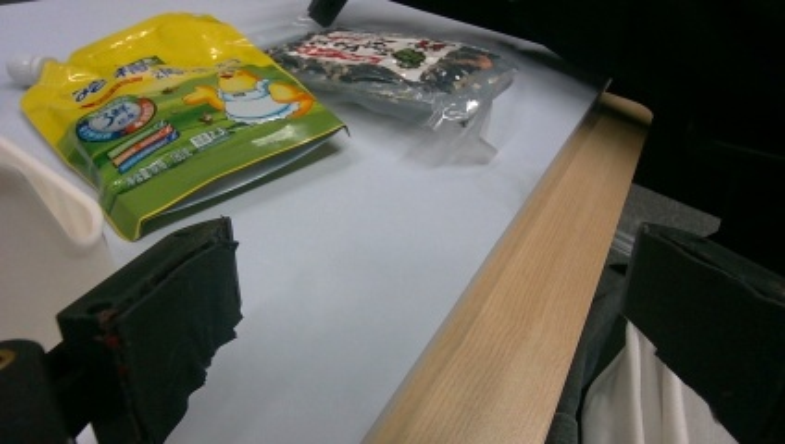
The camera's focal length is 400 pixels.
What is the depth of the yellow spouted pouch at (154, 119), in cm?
24.7
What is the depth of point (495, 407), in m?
0.17
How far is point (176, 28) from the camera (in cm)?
30.9
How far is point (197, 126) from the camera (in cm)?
22.3
